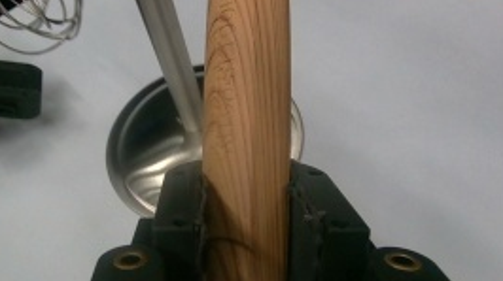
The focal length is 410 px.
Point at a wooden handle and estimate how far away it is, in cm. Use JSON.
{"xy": [248, 51], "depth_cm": 9.7}
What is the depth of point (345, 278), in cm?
7.6
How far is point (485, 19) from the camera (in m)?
0.315
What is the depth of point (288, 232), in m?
0.096
